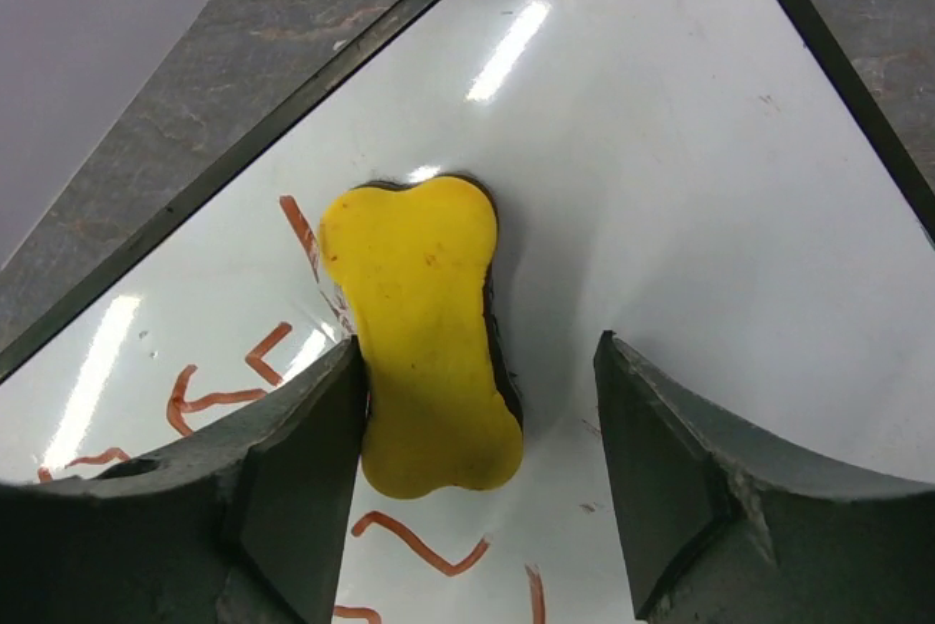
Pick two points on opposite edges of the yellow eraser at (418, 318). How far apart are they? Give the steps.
Actual size ≈ 6.6 cm
Opposite edges: (403, 186), (439, 487)
Size in the image = √((439 − 403)² + (487 − 186)²) = 303 px
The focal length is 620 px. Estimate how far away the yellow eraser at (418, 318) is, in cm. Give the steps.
Depth = focal length × actual size ÷ size in the image = 620 × 6.6 ÷ 303 = 13.5 cm
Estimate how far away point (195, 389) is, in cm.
15.7
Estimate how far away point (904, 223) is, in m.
0.15
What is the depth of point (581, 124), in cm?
14.7
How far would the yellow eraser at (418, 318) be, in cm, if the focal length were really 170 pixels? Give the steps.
Depth = focal length × actual size ÷ size in the image = 170 × 6.6 ÷ 303 = 3.7 cm
